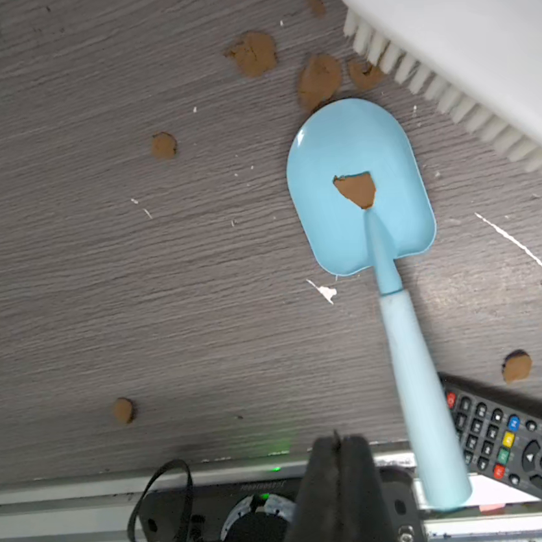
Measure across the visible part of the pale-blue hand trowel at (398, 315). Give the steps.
True span ≈ 21.2 cm
Edges: (328, 105), (462, 503)
Span in pixels = √((462 - 328)² + (503 - 105)²) = 420 px
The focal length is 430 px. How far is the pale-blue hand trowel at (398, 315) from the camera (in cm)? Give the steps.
Distance = focal length · true span / span in pixels = 430 · 21.2 / 420 = 21.7 cm
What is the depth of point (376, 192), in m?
0.239
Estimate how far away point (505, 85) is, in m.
0.109
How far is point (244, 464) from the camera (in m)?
0.292
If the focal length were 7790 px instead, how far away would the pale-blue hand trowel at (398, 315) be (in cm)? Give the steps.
Distance = focal length · true span / span in pixels = 7790 · 21.2 / 420 = 393.2 cm
